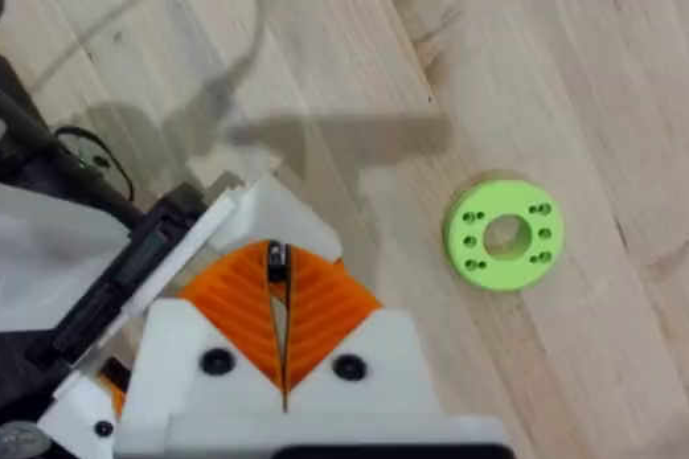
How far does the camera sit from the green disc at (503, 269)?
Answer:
Somewhere near 0.385 meters.
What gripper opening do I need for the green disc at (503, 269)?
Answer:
Just about 0.090 meters.
